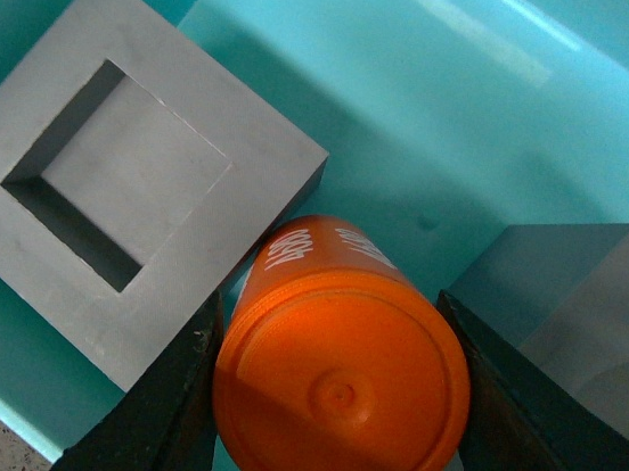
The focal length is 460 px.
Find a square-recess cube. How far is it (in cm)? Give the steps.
Pixel: (116, 178)
Opposite edges: (16, 290), (219, 65)
Size in pixels = √((219 - 16)² + (290 - 65)²) = 303 px
Physical size ≈ 8.6 cm
Depth = focal length × physical size / size in pixels = 460 × 8.6 / 303 = 13.1 cm
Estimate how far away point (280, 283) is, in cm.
8.0
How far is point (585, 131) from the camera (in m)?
0.199
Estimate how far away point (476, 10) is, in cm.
20.5
